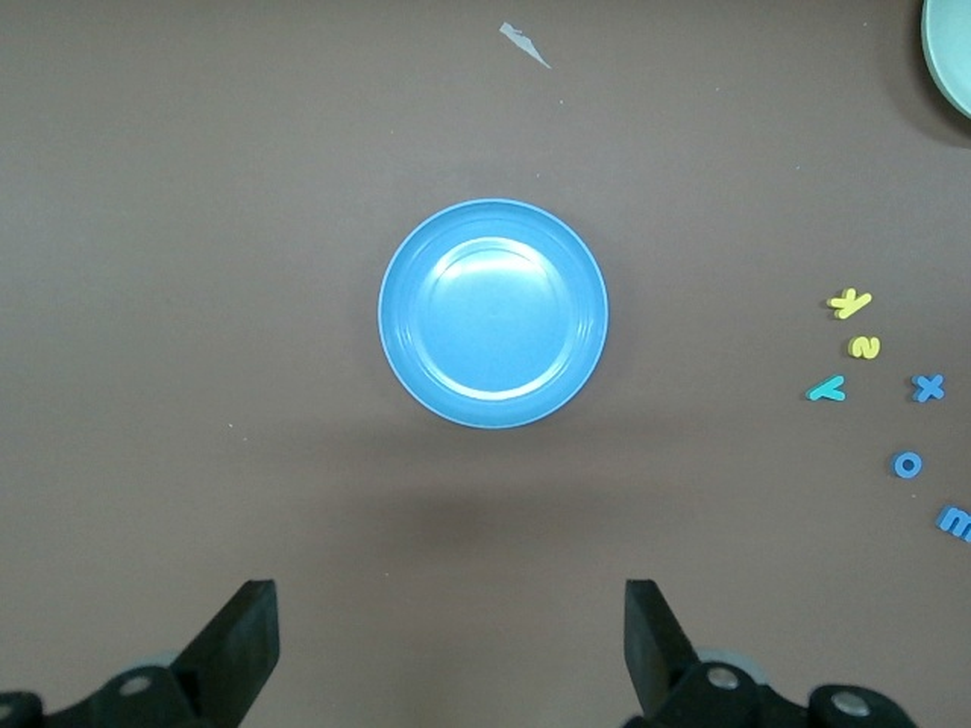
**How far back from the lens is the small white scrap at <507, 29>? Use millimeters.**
The camera is 501 mm from the small white scrap at <507, 29>.

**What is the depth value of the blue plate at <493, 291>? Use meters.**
About 0.520 m from the camera.

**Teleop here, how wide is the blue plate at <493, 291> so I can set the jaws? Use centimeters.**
Just about 19.8 cm.

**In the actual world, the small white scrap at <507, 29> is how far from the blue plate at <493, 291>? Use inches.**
My estimate is 8.8 in.

